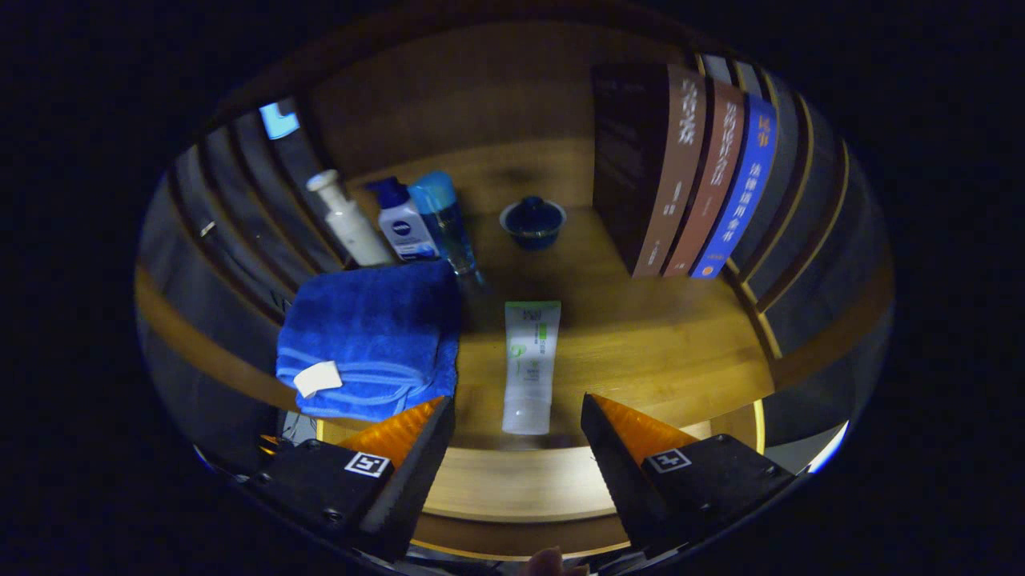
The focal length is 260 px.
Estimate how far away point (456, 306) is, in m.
0.263
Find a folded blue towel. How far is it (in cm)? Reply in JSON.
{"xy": [367, 339], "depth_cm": 18.8}
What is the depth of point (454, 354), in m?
0.229
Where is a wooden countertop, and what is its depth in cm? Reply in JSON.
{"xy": [641, 345], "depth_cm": 22.6}
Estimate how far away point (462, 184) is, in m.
0.333
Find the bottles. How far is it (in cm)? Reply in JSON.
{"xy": [400, 223], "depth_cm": 26.2}
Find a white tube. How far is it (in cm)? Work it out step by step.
Pixel: (528, 366)
Opposite edges: (507, 368), (554, 369)
Size in pixels = sqrt((554 - 507)**2 + (369 - 368)**2) = 47 px
True size ~ 4.0 cm
Distance = focal length * true size / size in pixels = 260 * 4.0 / 47 = 22.1 cm
